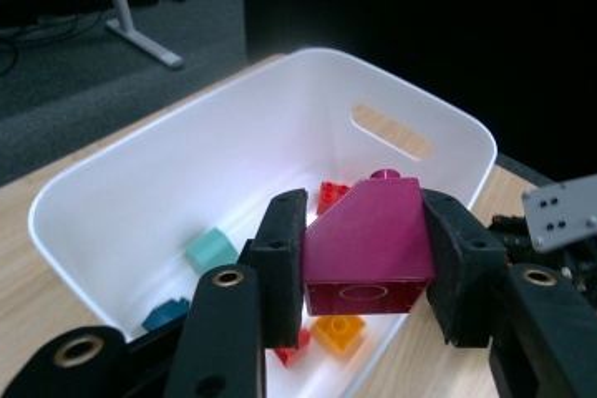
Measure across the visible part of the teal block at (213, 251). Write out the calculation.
Physical size ~ 3.4 cm
Edge pixels: (193, 265), (229, 241)
Apparent size = sqrt((229 - 193)**2 + (265 - 241)**2) = 43 px
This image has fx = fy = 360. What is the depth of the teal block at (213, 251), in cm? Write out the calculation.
Depth = focal length * physical size / apparent size = 360 * 3.4 / 43 = 28.5 cm
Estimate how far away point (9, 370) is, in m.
0.251
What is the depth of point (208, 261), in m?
0.289
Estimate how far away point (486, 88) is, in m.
0.867
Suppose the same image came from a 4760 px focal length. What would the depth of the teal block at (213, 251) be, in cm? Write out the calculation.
Depth = focal length * physical size / apparent size = 4760 * 3.4 / 43 = 376.4 cm
